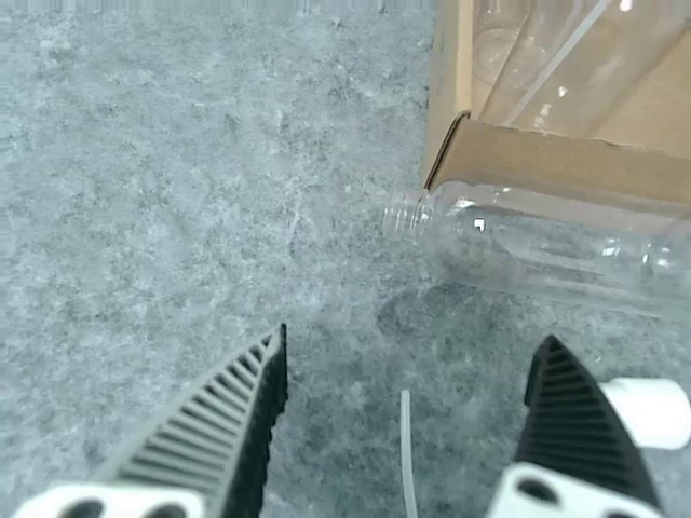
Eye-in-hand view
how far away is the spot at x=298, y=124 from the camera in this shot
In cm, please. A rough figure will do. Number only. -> 19
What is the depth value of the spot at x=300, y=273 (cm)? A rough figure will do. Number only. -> 17
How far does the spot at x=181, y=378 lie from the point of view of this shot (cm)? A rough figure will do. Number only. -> 16
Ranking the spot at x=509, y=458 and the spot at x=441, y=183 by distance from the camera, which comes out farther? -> spot at x=441, y=183
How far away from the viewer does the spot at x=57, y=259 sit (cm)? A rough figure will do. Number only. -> 17
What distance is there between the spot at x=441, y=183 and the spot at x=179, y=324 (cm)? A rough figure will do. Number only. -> 11
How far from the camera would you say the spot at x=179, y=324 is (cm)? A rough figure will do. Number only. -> 16
